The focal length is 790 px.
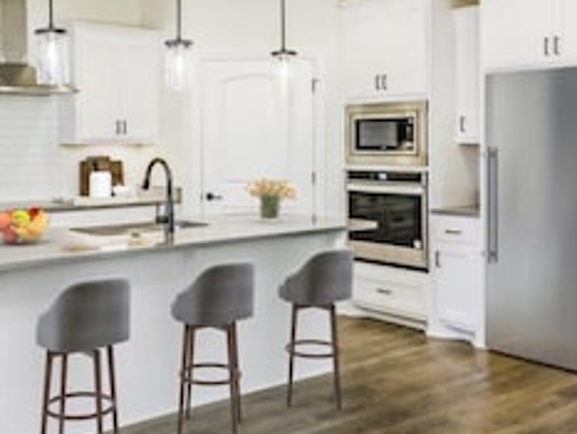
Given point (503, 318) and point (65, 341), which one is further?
point (503, 318)

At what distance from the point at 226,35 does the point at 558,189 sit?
2.78m

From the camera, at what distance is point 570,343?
5.10 metres

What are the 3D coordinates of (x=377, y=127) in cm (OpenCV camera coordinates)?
(65, -69, 603)

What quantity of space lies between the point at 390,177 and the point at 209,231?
7.20 feet

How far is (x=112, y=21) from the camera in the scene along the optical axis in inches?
260

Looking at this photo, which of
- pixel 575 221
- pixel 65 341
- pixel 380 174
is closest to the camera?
pixel 65 341

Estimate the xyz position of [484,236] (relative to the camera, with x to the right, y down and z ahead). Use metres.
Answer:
(1.27, 0.11, 5.47)

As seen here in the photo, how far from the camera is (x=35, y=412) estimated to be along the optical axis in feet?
11.7

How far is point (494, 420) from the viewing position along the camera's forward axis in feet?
13.8

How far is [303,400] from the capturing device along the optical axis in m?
4.40

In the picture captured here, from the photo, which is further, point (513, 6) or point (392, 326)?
point (392, 326)

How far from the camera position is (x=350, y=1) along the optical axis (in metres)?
6.16

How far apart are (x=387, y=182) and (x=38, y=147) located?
2.78m

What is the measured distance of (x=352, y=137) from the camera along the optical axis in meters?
6.24

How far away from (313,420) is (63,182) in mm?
3253

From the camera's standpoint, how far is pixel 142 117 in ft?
21.2

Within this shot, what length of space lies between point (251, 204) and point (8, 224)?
2974mm

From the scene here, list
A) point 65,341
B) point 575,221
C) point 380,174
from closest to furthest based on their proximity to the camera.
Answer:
point 65,341, point 575,221, point 380,174

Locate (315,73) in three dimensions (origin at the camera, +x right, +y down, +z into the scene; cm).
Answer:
(20, -115, 621)

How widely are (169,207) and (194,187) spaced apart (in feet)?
7.77

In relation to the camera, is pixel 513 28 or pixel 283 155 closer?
pixel 513 28

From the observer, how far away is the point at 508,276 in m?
5.33
